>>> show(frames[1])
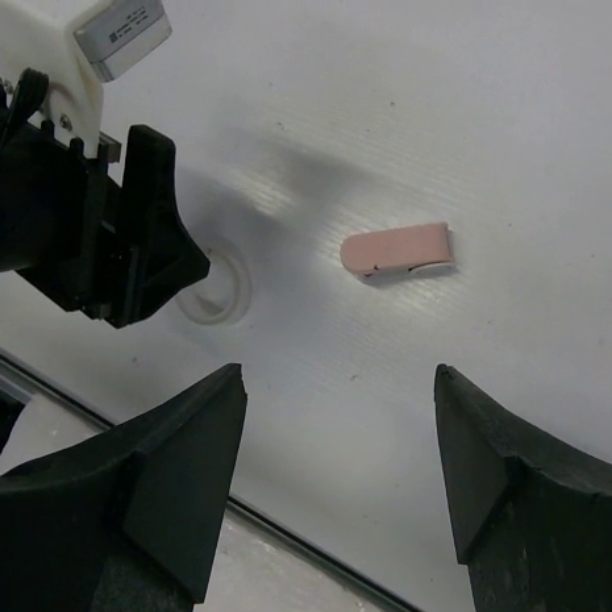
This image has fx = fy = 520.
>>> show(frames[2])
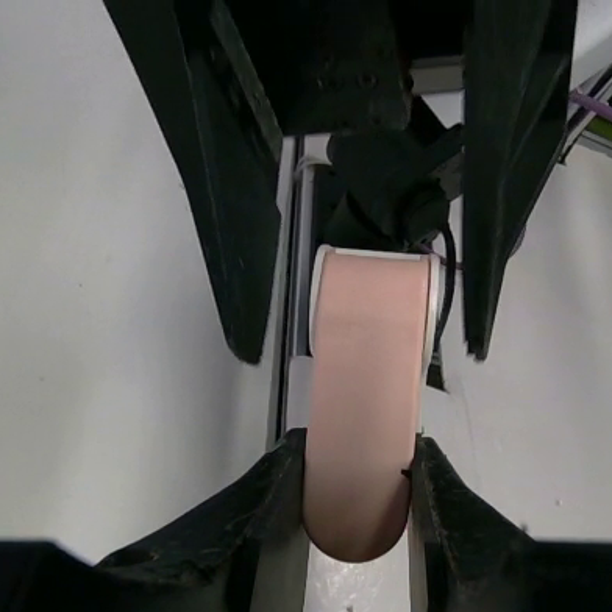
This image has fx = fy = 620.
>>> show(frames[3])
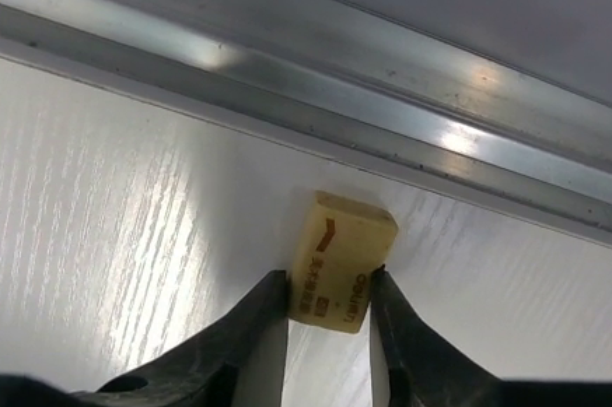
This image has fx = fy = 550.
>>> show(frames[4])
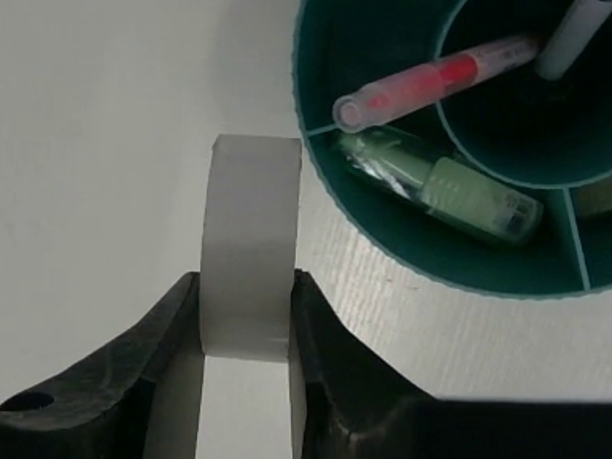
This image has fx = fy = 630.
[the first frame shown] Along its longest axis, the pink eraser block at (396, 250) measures seven centimetres.
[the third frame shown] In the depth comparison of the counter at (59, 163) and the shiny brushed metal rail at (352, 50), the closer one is the counter.
